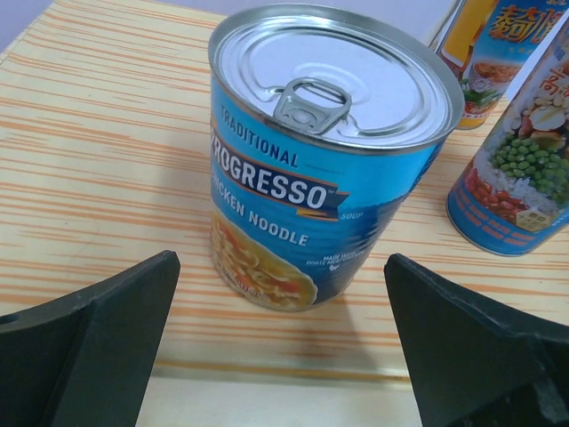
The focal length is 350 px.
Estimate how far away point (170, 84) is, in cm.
25.3
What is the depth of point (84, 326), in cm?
8.6
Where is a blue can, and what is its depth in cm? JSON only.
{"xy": [334, 108], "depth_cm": 10.1}
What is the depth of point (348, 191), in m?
0.10
